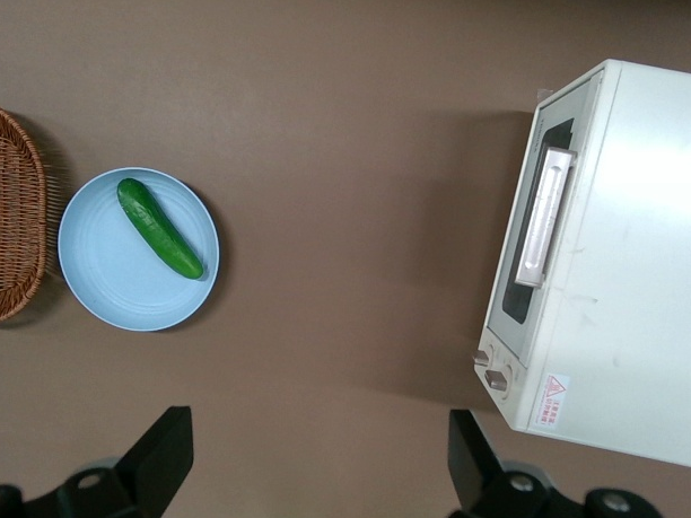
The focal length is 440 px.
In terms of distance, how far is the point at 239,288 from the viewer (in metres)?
0.63

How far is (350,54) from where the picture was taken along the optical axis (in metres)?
0.58

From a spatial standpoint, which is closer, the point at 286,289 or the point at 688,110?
the point at 688,110

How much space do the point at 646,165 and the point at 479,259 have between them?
0.25 metres

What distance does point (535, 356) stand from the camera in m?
0.41

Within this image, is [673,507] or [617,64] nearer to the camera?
[617,64]

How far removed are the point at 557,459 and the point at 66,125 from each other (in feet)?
2.81

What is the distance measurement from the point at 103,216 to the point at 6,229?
14.5 centimetres

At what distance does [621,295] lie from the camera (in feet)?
1.30

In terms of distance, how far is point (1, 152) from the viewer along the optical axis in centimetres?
61.5

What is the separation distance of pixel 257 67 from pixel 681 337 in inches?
22.99

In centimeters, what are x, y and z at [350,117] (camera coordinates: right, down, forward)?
(0.7, -19.3, 59.5)

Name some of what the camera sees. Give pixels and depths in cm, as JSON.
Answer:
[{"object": "handle", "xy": [547, 213], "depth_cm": 41.2}]

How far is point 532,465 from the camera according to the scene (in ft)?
2.08

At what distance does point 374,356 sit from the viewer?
630 millimetres

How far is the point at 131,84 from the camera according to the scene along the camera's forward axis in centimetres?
60.4

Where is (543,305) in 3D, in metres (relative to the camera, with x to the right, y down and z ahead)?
(0.188, 0.044, 0.406)

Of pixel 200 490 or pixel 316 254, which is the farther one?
pixel 200 490
